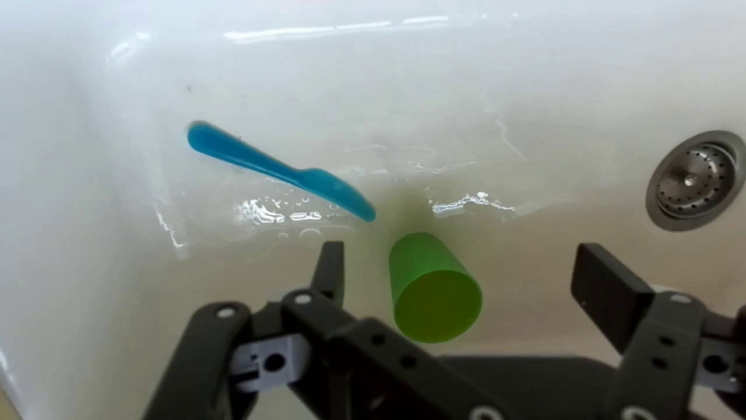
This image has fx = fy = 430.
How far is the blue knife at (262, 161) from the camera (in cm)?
36.4
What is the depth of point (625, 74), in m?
0.372
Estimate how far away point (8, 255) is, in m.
0.252
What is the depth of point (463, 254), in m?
0.436
